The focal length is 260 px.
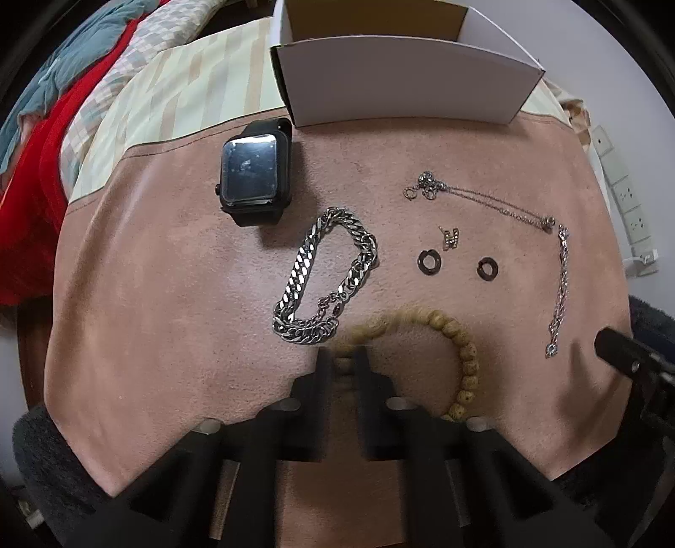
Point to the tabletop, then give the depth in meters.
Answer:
(169, 295), 0.139 meters

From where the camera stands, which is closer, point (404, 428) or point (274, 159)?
point (404, 428)

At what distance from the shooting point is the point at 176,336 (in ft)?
0.44

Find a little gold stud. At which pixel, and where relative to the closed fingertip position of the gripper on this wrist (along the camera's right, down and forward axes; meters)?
[450,238], offset (0.065, -0.062, 0.009)

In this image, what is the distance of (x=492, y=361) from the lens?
0.416 feet

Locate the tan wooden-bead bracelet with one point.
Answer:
[458,342]

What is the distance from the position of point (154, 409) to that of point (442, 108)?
0.962 feet

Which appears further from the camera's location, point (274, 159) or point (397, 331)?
point (397, 331)

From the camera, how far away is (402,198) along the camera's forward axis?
14.5 cm

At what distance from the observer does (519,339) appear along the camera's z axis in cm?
12.8

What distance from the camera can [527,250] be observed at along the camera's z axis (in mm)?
137

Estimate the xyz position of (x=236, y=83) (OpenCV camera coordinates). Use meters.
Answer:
(-0.094, -0.185, 0.169)

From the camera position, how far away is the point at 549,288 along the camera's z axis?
0.434ft

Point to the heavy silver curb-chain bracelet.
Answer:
(325, 278)

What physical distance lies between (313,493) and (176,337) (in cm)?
12.6

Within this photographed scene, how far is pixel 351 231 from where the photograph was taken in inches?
5.56

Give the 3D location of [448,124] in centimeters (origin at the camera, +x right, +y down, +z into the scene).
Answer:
(8.3, -12.3, 15.5)

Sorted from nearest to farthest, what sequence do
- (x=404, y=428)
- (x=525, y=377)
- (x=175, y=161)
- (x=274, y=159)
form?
(x=404, y=428), (x=274, y=159), (x=525, y=377), (x=175, y=161)

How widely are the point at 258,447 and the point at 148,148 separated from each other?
23.5cm

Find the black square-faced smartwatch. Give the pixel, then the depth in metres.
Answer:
[253, 173], 0.102 metres

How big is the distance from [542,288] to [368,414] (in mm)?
142

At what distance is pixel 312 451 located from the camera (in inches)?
2.57

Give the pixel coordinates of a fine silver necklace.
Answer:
(485,198)
